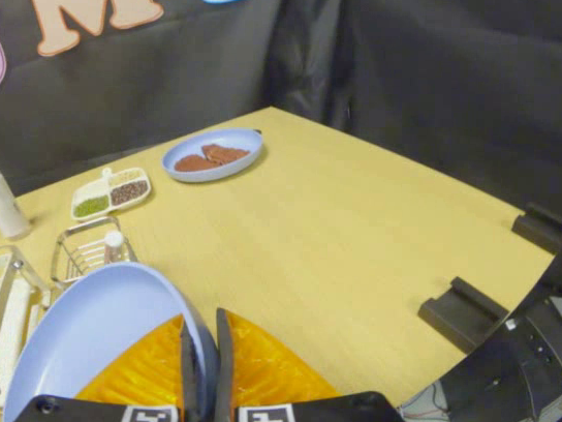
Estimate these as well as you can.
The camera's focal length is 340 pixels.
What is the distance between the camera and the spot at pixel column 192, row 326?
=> 12.3 centimetres.
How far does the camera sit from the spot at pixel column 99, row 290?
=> 20.7 centimetres.
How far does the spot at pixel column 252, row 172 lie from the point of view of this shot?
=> 56.1 centimetres.
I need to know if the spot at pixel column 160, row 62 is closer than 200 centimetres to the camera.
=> Yes.
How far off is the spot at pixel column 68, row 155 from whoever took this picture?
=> 76.0 centimetres.
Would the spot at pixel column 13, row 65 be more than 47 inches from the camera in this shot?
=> No.
